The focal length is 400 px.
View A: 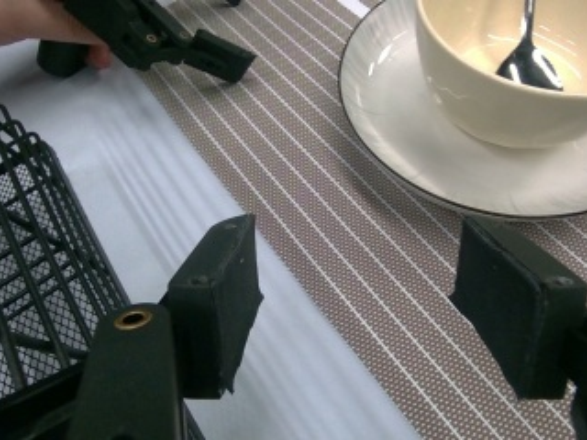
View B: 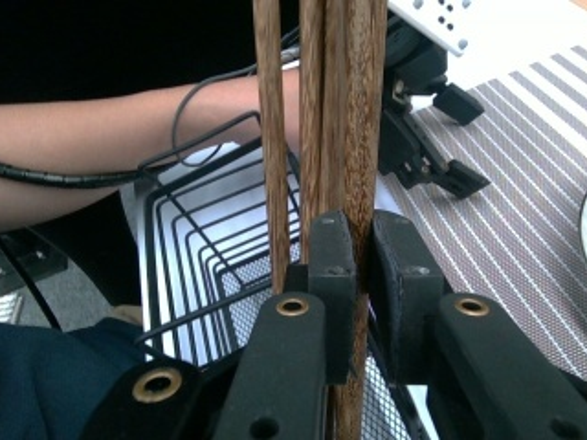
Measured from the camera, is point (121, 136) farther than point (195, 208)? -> No
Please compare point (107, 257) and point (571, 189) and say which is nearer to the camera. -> point (571, 189)
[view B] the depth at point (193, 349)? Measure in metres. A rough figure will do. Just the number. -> 0.29
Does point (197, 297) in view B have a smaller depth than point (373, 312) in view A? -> No
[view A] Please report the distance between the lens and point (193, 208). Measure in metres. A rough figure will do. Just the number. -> 0.23
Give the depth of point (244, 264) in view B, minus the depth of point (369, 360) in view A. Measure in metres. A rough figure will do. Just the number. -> 0.12
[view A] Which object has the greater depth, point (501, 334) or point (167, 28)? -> point (167, 28)
